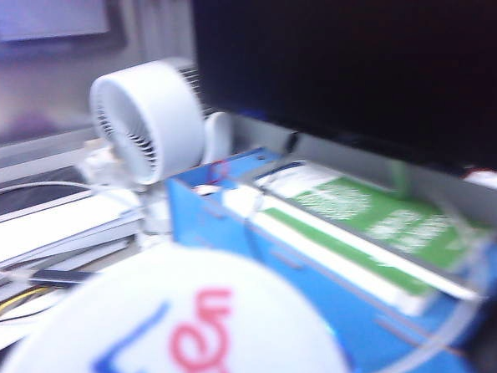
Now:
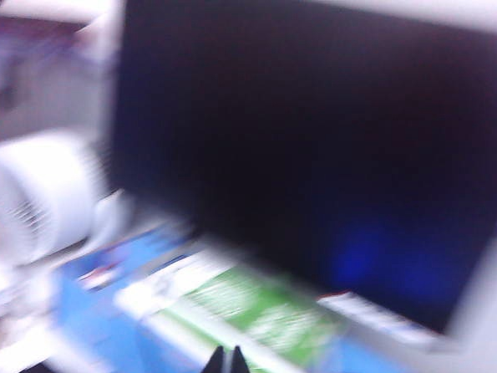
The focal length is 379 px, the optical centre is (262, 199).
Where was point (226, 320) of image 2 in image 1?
[339, 220]
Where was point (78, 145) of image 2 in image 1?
[182, 65]
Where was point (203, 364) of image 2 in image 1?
[311, 263]
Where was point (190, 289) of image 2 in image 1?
[297, 195]
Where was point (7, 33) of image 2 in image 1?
out of view
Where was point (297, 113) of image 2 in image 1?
out of view
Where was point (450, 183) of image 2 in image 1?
out of view
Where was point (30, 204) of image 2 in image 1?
[146, 128]
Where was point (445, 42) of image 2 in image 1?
out of view
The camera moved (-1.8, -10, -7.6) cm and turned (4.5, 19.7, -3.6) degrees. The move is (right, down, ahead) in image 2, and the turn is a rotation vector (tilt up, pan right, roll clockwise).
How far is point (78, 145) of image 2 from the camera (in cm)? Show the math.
In image 1: (182, 65)
Lens distortion: small
With the camera's turn undone = (182, 65) rotated by (-4.5, -19.7, 3.6) degrees = (43, 72)
Shift in y = 72 − 145 = -73 px
Pixels from centre = 72 − 199 = -127 px
Depth = (focal length × move down − pixels from centre × move ahead) / shift = (379 × (-10) − (-127) × (-7.6)) / (-73) = (-3790 − 965.2) / (-73) = -4755.2 / (-73) = 65.1 cm
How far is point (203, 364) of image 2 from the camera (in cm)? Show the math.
In image 1: (311, 263)
Lens distortion: small
With the camera's turn undone = (311, 263) rotated by (-4.5, -19.7, 3.6) degrees = (174, 295)
Shift in y = 295 − 364 = -69 px
Pixels from centre = 295 − 199 = 96 px
Depth = (focal length × move down − pixels from centre × move ahead) / shift = (379 × (-10) − 96 × (-7.6)) / (-69) = (-3790 − (-729.6)) / (-69) = -3060.4 / (-69) = 44.4 cm
